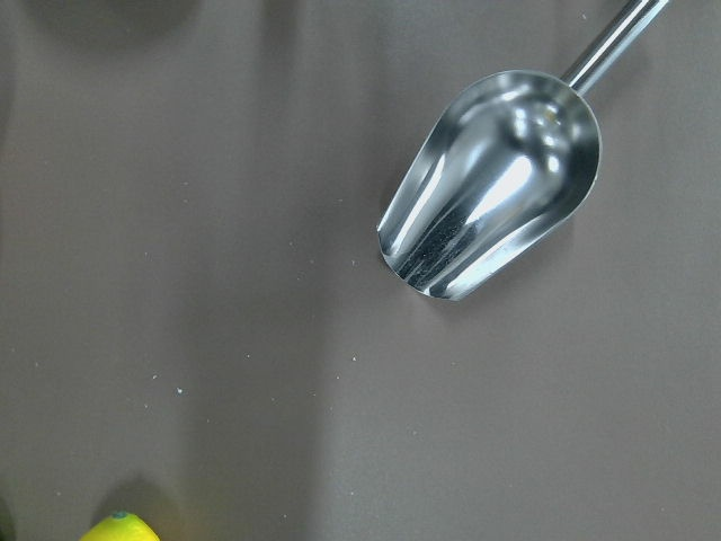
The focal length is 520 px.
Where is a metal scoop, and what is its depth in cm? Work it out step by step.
Pixel: (504, 168)
Endpoints: (463, 91), (594, 179)
Apparent size = sqrt((594 - 463)**2 + (179 - 91)**2) = 158 px
Physical size ~ 9.0 cm
Distance = focal length * physical size / apparent size = 520 * 9.0 / 158 = 29.6 cm
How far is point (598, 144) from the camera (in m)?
0.29
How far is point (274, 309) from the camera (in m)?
0.34
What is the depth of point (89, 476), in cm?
34.5
